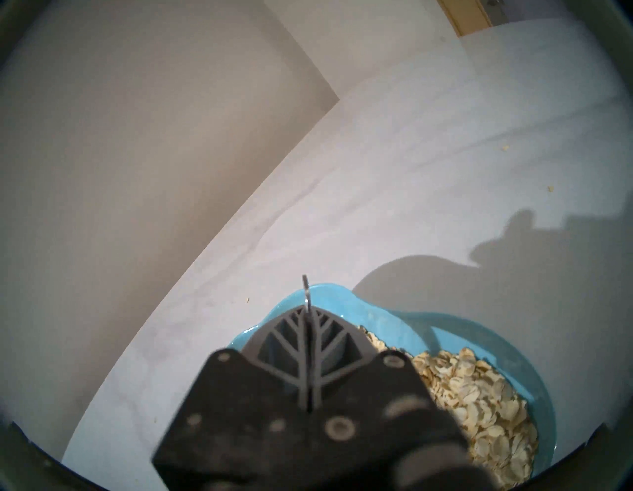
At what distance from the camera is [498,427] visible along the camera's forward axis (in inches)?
2.81

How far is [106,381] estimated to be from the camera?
587 millimetres

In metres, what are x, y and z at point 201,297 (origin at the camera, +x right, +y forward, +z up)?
(-0.228, 0.477, -0.113)

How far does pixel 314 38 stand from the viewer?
849 millimetres

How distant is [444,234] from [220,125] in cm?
87.0

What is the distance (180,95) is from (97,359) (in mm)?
967

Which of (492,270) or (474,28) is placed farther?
(474,28)

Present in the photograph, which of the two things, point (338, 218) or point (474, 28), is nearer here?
point (338, 218)

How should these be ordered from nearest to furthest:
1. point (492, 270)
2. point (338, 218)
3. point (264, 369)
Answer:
1. point (264, 369)
2. point (492, 270)
3. point (338, 218)

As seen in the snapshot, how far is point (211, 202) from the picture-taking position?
2.785ft

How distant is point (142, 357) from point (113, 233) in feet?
1.43

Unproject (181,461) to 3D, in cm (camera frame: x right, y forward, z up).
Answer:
(-2.6, 3.7, -4.3)

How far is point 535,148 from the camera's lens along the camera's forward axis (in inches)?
6.98

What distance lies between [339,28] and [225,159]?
637 millimetres

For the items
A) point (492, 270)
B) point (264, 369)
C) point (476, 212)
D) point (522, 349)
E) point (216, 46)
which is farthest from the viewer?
point (216, 46)

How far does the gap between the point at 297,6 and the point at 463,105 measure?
2.860 feet

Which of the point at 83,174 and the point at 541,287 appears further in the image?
the point at 83,174

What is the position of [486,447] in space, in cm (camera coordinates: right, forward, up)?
(6.6, 7.0, -7.9)

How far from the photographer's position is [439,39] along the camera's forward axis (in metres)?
0.62

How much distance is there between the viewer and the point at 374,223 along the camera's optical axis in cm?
26.7

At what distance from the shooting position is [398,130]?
384 millimetres

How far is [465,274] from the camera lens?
160mm

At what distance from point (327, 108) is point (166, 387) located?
1113mm
